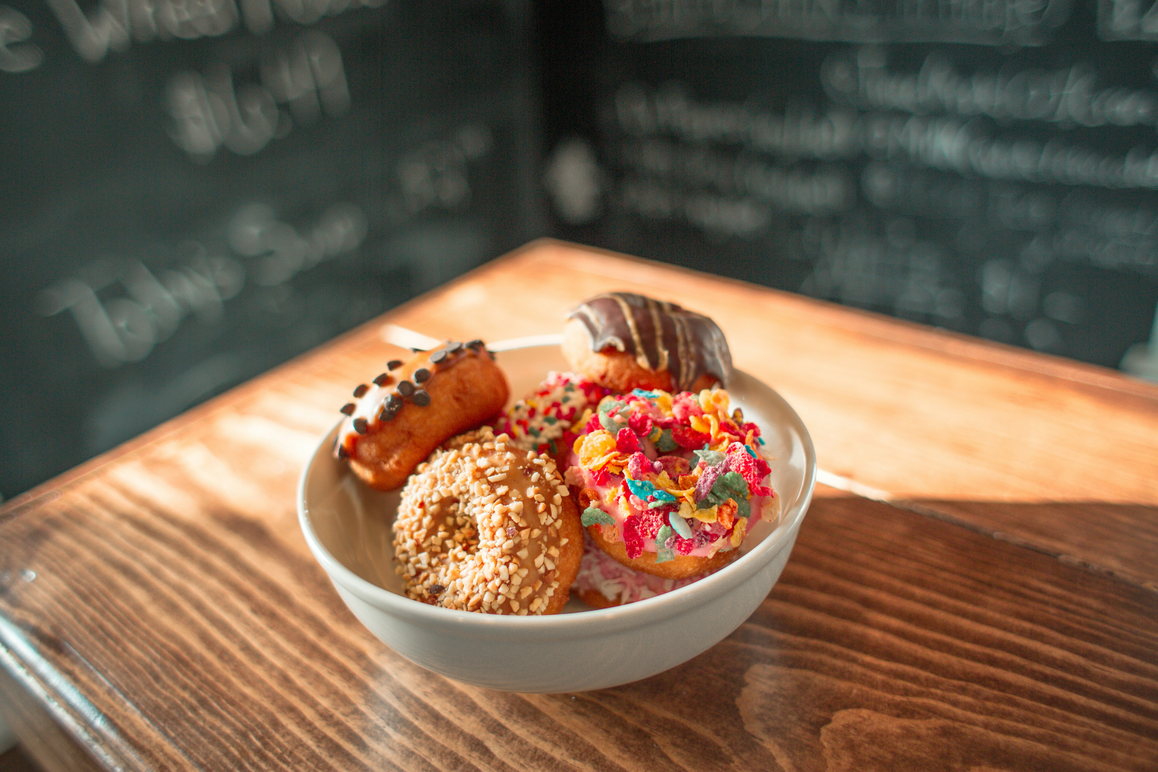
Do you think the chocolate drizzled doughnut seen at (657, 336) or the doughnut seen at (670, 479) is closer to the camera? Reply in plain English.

The doughnut is closer to the camera.

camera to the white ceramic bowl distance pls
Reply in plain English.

The depth is 8.1in.

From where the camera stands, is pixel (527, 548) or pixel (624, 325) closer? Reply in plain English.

Closer: pixel (527, 548)

